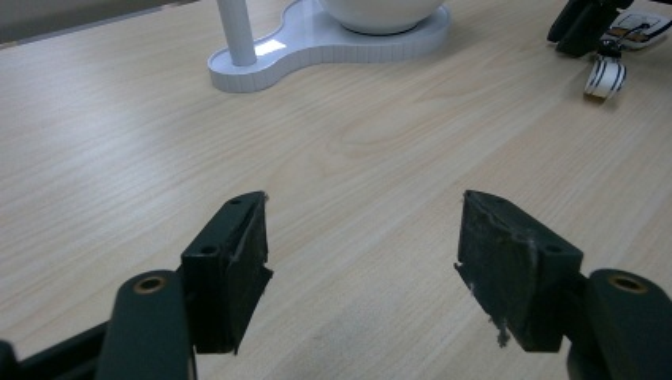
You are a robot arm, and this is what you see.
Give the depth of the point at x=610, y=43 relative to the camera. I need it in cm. That's 29.3 centimeters.
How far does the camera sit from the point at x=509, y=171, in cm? That's 19.8 centimeters.
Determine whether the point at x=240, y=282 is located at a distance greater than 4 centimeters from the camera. yes
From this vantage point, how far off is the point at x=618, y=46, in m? 0.295 meters, roughly.
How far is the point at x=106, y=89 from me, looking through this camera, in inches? The point at x=106, y=89 sits about 10.8 inches away.
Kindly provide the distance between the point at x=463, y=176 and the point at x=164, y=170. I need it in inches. Looks like 6.9 inches.
